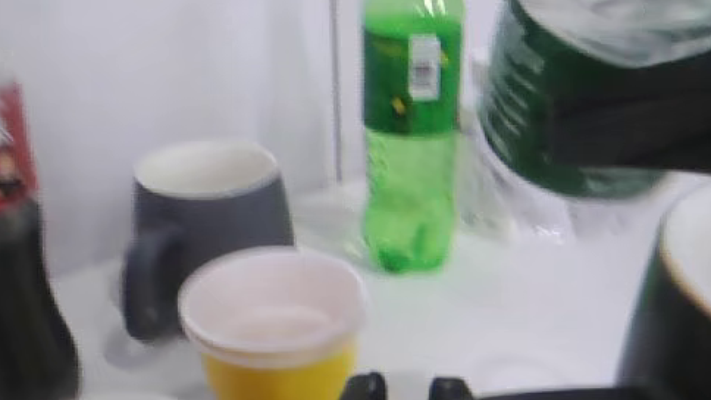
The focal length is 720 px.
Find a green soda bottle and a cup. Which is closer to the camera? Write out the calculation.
Green soda bottle: at (413, 9), depth ≈ 39.1 cm
Cup: at (273, 316), depth ≈ 29.8 cm
Compare the depths: 29.8 < 39.1
Closer: cup
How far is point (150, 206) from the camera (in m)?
0.373
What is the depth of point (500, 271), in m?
0.476
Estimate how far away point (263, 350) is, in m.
0.254
